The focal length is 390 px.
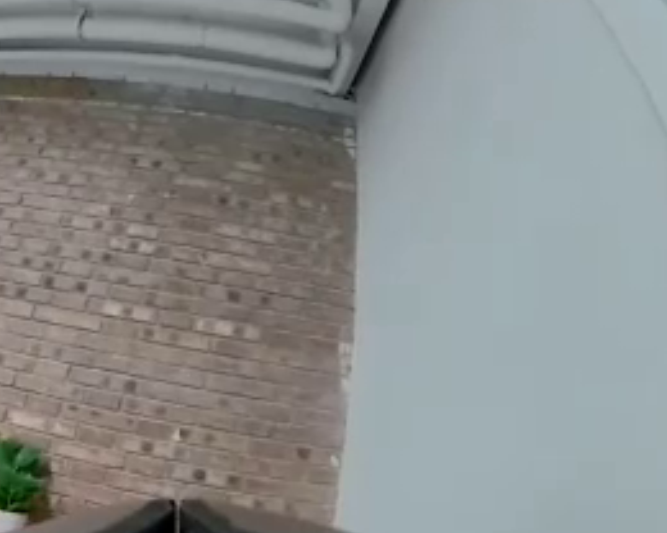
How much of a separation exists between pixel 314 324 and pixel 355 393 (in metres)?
0.266

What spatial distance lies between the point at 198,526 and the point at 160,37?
5.307 feet

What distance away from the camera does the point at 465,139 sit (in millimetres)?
969

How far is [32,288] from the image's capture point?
1.001 meters

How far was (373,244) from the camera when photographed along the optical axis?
1378mm

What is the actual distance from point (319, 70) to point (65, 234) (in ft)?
3.929

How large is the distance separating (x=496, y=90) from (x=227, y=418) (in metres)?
1.115

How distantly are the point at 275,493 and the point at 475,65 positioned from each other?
4.218ft

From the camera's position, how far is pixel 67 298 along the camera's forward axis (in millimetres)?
1039

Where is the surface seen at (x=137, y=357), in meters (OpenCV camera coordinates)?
(-0.593, 0.282, 1.060)

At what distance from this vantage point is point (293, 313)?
1.312m

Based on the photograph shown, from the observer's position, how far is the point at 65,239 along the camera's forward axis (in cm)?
110.6

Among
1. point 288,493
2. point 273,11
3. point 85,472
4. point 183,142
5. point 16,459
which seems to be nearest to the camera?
point 16,459

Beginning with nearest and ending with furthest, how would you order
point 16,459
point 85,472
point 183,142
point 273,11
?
point 16,459 → point 85,472 → point 273,11 → point 183,142

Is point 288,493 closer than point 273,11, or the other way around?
point 288,493

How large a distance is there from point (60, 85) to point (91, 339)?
118.9 centimetres

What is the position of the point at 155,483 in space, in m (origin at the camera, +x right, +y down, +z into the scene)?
(-0.487, 0.649, 0.942)

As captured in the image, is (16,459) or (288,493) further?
(288,493)

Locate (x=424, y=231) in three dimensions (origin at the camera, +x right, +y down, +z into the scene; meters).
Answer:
(0.241, -0.091, 1.084)

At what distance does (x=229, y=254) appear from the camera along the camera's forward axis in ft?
4.294

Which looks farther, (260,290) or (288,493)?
(260,290)

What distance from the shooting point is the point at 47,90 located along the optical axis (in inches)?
51.63

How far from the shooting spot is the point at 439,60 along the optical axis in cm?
112.3
